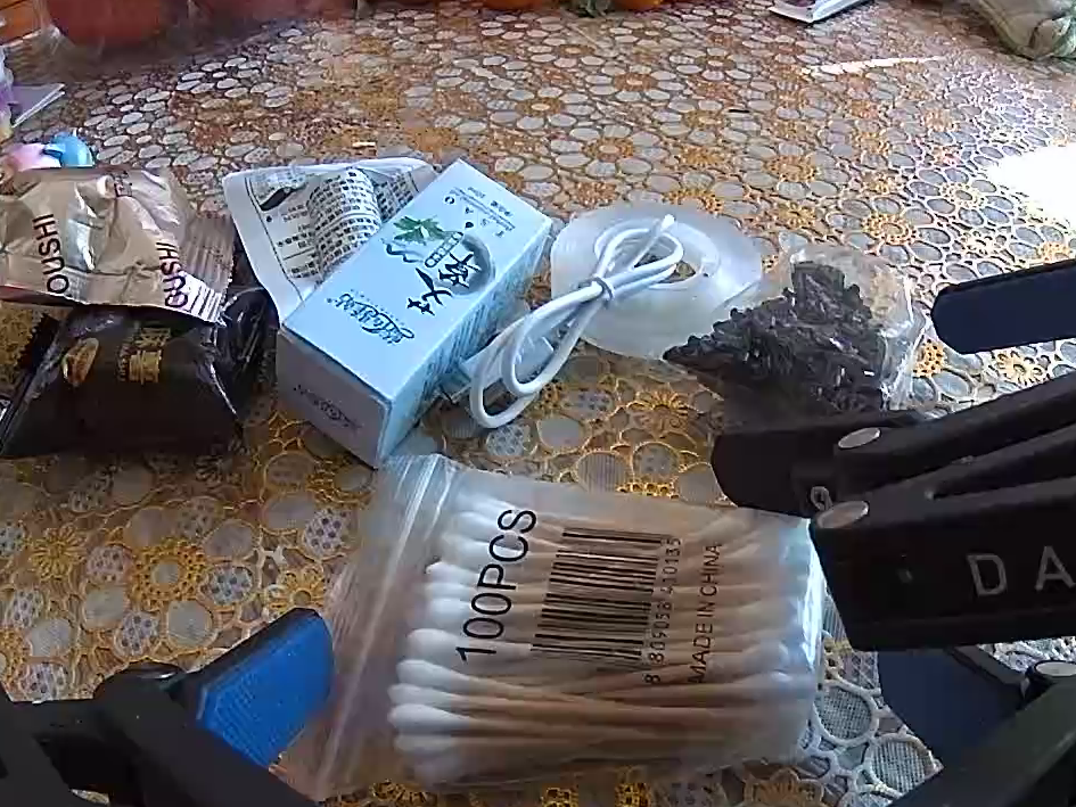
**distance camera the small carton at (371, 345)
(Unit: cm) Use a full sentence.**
The small carton at (371, 345) appears at a camera distance of 18.0 centimeters.

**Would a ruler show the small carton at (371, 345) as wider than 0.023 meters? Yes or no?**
Yes

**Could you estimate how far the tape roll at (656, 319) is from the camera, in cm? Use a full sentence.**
In this image, the depth of the tape roll at (656, 319) is roughly 23.0 centimeters.

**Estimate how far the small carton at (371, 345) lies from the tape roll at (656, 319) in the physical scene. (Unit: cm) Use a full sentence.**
The straight-line distance between the tape roll at (656, 319) and the small carton at (371, 345) is 8.2 centimeters.

